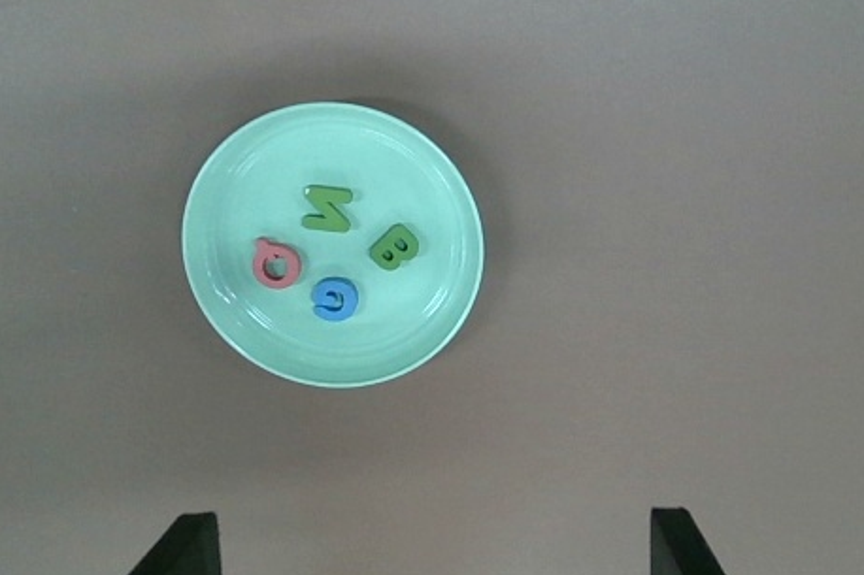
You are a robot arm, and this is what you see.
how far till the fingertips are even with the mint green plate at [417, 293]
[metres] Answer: 0.355 meters
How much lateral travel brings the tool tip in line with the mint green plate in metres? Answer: 0.032 meters to the left
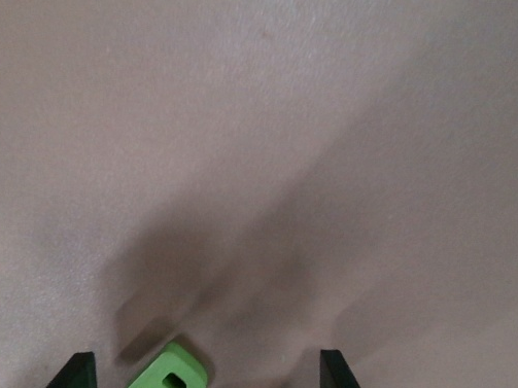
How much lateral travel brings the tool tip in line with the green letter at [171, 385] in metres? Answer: 0.015 meters to the left
